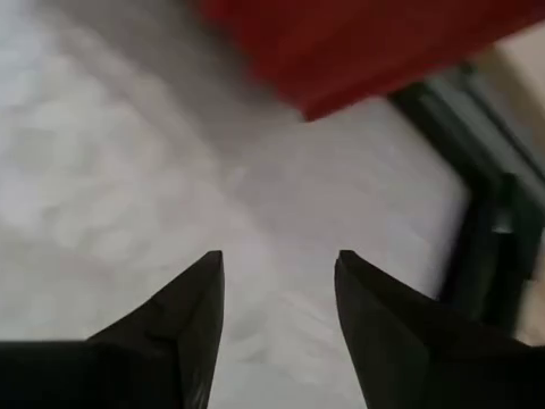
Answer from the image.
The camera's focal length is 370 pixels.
If I drew a straight line from pixel 481,111 to pixel 118,141, how long would it be, in centimetres? Answer in JSON.
Answer:
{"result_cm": 29}
If I drew a straight line from pixel 9,150 to pixel 445,227, how long would it be, in centimetres? Answer in JSON.
Answer:
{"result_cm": 28}
If I drew a straight line from pixel 462,319 to pixel 317,322, how long would it be, in centimetres? Answer in JSON.
Answer:
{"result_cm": 15}
Tell me which of pixel 462,319 and pixel 445,216 is more distant from the lens. Answer in JSON.
Answer:
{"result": "pixel 445,216"}
Need depth of pixel 9,150 from the camera. (Unit: centimetres) Answer in JSON.
Answer:
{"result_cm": 14}
If I'm looking through this camera, how far away is pixel 118,141, in centimetres? Answer in JSON.
Answer:
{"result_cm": 16}
For this photo, is pixel 445,227 or pixel 317,322 closer to the camera? Answer in JSON.
Answer:
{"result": "pixel 317,322"}
What's the z-distance of pixel 481,111 from the camera, in centimetres? Answer in JSON.
Answer:
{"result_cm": 31}
